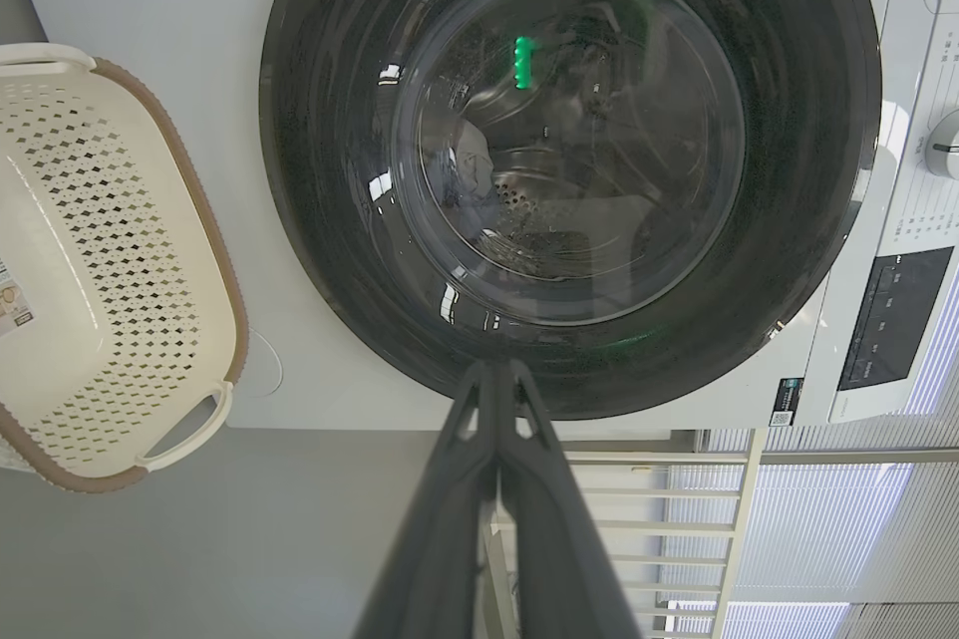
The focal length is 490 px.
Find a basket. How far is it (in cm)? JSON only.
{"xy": [61, 314], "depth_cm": 43.1}
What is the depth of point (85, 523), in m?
0.45
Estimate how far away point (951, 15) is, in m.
0.33
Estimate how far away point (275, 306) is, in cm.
50.8
